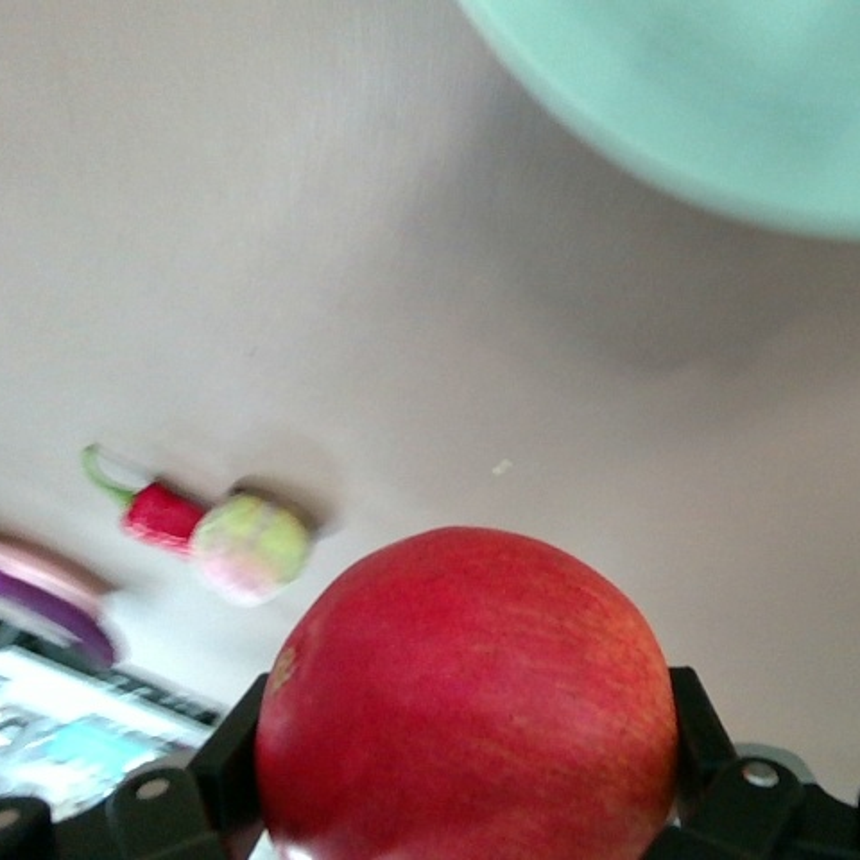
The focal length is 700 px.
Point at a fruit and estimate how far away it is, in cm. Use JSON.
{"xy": [470, 703], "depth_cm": 10.7}
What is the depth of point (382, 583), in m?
0.124
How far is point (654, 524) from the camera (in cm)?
37.0
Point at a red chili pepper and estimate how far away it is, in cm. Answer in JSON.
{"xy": [158, 518], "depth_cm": 52.5}
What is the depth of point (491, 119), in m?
0.211
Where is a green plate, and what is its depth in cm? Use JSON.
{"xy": [828, 117], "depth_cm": 17.3}
